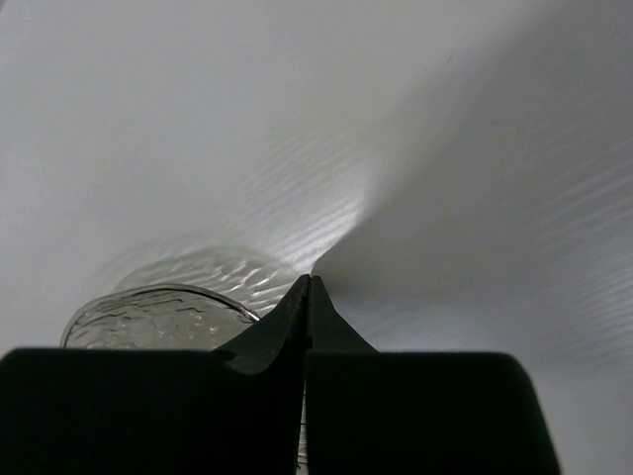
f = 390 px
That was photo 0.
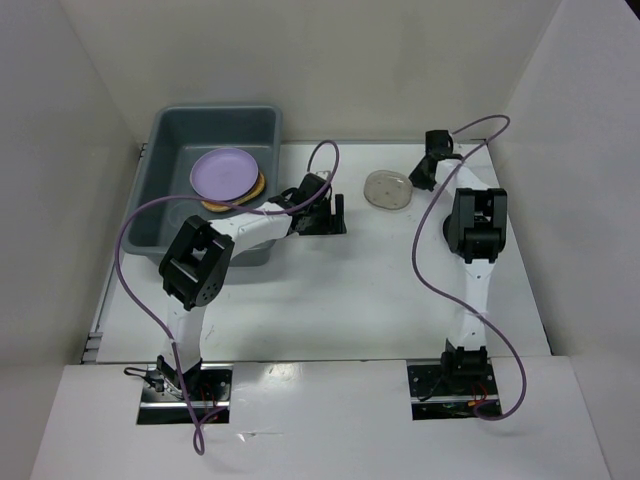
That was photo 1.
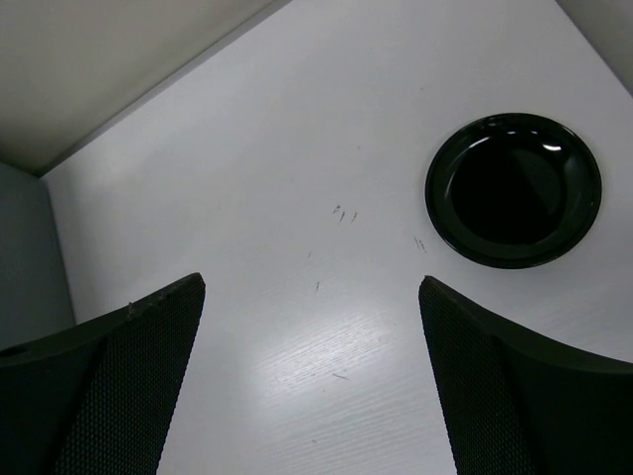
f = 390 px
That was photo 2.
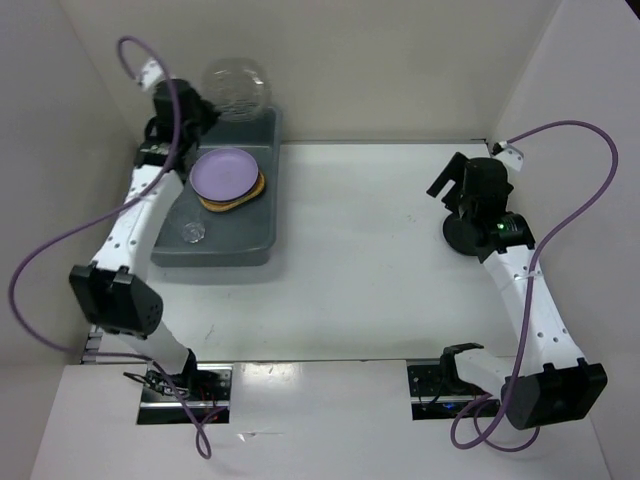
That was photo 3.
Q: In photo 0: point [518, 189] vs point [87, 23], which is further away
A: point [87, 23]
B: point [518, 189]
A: A
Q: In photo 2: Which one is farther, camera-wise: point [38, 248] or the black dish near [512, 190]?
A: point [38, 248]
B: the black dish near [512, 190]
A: A
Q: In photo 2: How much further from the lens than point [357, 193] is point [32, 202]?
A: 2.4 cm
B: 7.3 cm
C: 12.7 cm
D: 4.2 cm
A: C
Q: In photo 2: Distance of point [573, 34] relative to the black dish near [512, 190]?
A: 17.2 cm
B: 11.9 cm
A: A
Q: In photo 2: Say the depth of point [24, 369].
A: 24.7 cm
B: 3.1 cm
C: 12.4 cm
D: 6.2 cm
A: D
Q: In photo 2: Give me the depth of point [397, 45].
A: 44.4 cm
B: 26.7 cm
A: A
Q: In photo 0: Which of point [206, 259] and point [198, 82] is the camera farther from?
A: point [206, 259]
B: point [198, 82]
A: A
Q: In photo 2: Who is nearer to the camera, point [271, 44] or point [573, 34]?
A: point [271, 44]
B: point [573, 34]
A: B
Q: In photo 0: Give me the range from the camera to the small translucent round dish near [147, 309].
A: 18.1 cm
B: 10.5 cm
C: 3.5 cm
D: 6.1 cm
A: A
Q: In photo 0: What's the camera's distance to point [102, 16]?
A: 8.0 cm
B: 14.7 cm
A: B
